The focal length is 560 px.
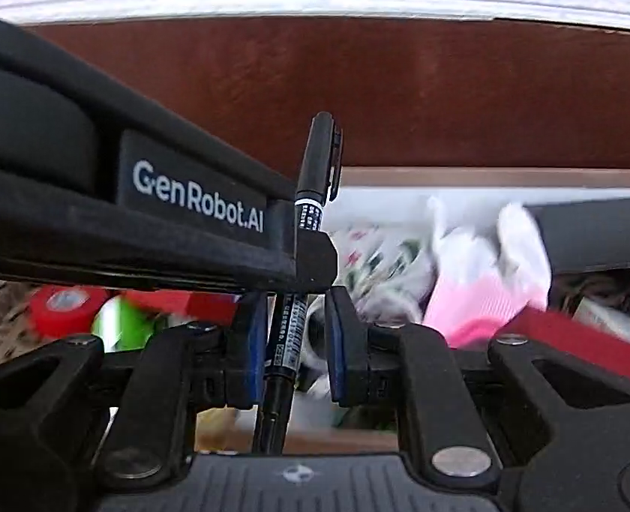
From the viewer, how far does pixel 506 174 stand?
41.4 centimetres

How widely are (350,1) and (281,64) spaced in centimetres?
7.6

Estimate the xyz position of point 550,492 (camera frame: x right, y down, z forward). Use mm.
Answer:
(26, 27, 54)

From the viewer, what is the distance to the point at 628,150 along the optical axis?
40.9 centimetres

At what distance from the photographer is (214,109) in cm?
43.0

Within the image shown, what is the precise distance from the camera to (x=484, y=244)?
36.3cm

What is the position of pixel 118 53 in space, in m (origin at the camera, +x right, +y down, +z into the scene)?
(-0.162, -0.162, 0.417)

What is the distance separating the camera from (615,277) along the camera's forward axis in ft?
1.207

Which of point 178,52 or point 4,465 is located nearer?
point 4,465

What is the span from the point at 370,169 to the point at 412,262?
12.1cm

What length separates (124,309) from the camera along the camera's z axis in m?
0.375

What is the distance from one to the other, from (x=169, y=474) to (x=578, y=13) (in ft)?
1.544

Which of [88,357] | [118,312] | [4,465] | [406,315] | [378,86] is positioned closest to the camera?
[4,465]

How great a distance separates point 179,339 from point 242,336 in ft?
0.045

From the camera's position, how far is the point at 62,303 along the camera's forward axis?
17.74 inches

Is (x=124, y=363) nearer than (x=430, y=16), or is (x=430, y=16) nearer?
(x=124, y=363)

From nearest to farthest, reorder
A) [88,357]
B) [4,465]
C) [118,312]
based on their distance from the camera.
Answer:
[4,465], [88,357], [118,312]

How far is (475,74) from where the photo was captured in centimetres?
39.9

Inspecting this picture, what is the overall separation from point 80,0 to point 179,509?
476 millimetres

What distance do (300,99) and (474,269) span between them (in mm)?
191

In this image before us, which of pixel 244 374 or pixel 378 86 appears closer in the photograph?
pixel 244 374

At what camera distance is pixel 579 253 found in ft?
1.073

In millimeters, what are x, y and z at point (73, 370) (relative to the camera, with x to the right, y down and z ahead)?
(-36, 18, 79)
